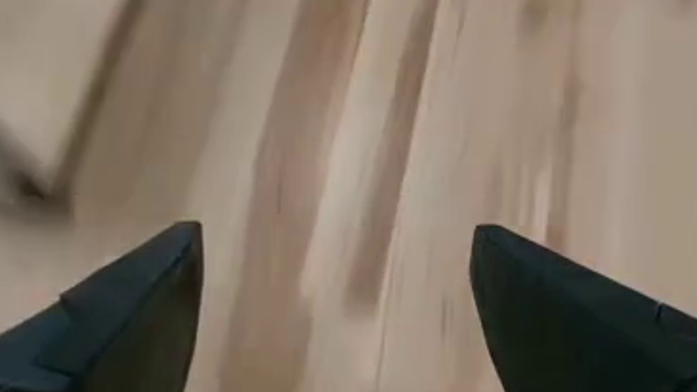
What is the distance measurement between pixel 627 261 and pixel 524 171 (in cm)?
7.8

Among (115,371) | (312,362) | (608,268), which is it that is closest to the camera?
(115,371)

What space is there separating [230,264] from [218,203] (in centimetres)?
3.5

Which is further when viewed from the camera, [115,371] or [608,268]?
[608,268]

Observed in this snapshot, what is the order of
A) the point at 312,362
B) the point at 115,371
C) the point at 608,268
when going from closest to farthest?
1. the point at 115,371
2. the point at 312,362
3. the point at 608,268

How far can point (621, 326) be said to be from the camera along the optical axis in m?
0.073

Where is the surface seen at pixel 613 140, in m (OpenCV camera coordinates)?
(0.164, -0.035, 0.399)

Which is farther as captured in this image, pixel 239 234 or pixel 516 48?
pixel 516 48

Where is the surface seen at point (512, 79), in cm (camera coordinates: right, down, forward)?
(10.4, -7.5, 39.9)

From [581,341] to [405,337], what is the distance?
27.6cm

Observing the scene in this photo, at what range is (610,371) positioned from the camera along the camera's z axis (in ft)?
0.240

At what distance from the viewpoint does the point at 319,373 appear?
336 millimetres

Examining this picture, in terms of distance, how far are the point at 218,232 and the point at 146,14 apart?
5.74 inches

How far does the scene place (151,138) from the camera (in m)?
0.352

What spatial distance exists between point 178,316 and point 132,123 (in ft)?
0.951

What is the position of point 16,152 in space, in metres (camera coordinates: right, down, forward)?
(-0.172, -0.022, 0.303)

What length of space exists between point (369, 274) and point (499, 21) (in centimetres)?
18.9

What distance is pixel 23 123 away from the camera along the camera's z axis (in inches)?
11.71

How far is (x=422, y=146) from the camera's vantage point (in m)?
0.378

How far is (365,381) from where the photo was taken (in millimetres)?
339

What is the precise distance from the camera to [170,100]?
1.179ft

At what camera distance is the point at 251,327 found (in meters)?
0.336

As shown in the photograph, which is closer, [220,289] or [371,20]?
[220,289]
